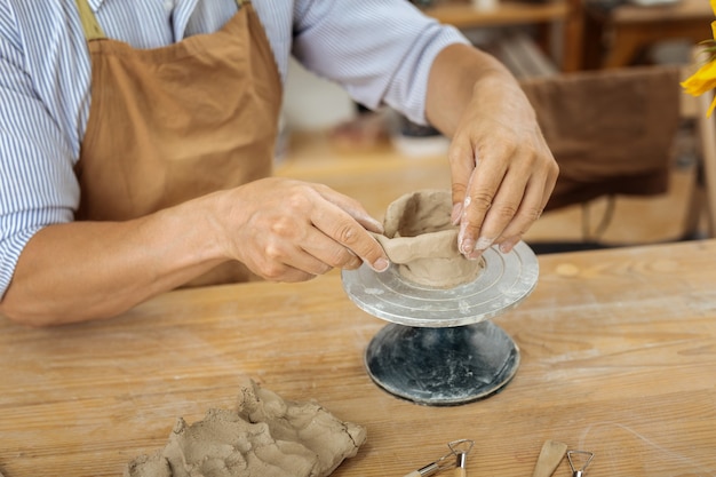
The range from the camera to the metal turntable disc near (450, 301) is 1.030 m.
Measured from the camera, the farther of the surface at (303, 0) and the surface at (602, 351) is the surface at (303, 0).
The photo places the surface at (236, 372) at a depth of 1.098 m.
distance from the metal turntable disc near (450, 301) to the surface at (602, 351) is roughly 0.173 m
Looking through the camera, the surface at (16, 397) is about 1.080 m away.
